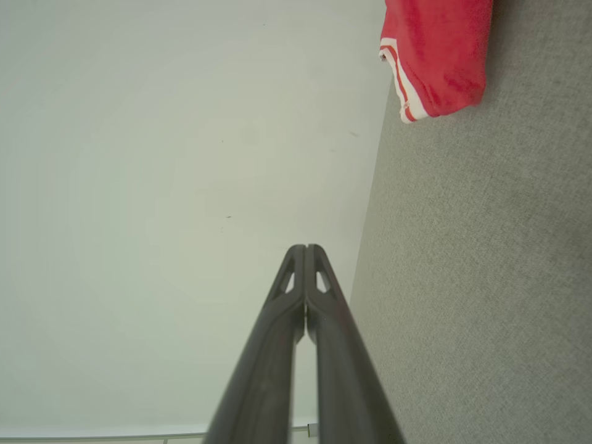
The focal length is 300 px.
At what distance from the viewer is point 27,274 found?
62.1cm

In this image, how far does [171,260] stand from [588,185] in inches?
25.00

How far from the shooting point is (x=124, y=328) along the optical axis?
705 mm

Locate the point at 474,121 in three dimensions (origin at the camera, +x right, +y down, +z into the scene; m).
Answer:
(0.109, -0.062, 0.177)

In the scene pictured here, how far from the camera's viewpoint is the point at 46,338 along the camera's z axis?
0.710m

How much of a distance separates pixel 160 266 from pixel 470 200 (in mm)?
596

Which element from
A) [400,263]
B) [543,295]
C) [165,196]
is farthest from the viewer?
[165,196]

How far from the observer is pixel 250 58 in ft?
1.506

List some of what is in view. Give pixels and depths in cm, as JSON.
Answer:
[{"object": "garment", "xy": [437, 56], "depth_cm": 15.9}]

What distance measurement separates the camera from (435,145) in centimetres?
21.7

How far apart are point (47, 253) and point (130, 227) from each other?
0.177 m

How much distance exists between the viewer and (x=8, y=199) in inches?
21.40

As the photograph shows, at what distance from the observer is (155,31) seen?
43.3 cm

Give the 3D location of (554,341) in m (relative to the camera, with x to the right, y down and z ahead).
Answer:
(0.114, 0.053, 0.124)

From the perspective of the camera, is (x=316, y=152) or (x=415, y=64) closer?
(x=415, y=64)

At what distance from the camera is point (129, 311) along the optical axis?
682 mm

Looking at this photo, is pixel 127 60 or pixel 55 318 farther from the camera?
pixel 55 318

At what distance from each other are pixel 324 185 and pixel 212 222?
22.2cm
